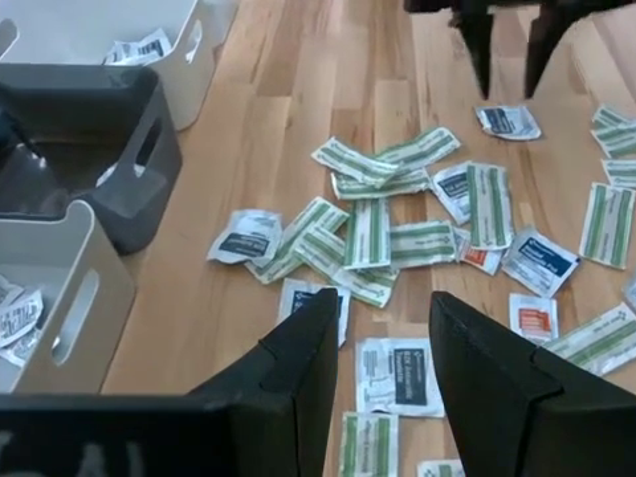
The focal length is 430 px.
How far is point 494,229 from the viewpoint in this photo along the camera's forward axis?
13.09 inches

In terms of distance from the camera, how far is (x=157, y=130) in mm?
357

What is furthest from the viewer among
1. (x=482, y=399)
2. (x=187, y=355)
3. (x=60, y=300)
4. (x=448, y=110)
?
(x=448, y=110)

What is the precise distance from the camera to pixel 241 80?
0.474 metres

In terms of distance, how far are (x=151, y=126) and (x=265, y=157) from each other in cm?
9.9

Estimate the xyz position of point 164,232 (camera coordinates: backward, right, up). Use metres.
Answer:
(-0.362, -0.125, 0.005)

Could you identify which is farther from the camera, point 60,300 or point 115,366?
point 115,366

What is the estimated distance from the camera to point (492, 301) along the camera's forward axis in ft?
0.985

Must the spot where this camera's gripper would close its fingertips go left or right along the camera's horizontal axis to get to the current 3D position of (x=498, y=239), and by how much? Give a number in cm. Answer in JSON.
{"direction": "right", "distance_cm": 12.4}

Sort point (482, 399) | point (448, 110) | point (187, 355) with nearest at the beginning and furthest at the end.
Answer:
1. point (482, 399)
2. point (187, 355)
3. point (448, 110)

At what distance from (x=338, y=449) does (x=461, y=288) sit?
14.1 centimetres

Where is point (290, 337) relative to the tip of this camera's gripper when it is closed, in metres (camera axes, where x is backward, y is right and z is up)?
(0.030, -0.024, 0.002)

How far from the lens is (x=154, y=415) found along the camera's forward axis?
0.114ft

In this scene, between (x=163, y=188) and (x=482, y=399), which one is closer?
(x=482, y=399)

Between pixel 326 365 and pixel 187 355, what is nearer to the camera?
pixel 326 365

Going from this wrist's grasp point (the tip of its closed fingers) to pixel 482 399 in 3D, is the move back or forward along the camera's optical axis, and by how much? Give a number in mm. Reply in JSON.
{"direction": "back", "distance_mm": 35}

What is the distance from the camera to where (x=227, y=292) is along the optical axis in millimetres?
324

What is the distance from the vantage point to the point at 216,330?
307 mm

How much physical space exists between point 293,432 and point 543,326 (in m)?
0.281

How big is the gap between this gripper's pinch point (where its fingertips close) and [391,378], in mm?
183

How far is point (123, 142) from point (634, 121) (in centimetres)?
49.1

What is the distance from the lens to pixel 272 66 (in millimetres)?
484

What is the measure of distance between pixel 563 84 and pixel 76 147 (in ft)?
1.627

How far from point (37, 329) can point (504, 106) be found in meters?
0.443

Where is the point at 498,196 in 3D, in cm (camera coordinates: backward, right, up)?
(-35.1, 15.3, 3.5)

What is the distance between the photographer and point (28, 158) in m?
0.428

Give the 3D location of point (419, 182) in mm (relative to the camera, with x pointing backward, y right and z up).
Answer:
(-366, 88, 49)
